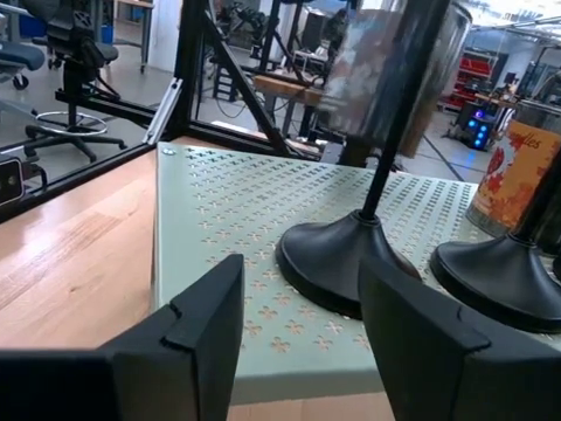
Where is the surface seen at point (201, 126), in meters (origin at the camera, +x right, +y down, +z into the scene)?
(-0.168, -0.177, 0.801)

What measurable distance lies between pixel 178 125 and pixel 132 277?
479 mm

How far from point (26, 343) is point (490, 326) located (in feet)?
0.998

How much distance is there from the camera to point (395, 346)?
0.082m

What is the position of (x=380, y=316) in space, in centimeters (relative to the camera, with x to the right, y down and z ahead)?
(2.3, 2.5, 8.9)

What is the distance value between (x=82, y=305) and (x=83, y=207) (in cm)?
17.6

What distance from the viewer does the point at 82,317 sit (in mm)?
299

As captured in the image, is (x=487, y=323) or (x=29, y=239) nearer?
(x=487, y=323)

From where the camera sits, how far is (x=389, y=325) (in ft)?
0.277

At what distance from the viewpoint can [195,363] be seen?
0.199 feet

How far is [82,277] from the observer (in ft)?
1.114

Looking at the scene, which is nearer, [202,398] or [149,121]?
[202,398]

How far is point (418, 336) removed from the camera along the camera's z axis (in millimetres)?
72

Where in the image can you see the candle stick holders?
(353, 263)

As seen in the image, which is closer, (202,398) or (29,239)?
(202,398)

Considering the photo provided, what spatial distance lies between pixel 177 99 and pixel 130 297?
0.511 m

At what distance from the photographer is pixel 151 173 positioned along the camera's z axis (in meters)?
0.573

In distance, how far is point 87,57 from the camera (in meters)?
0.742
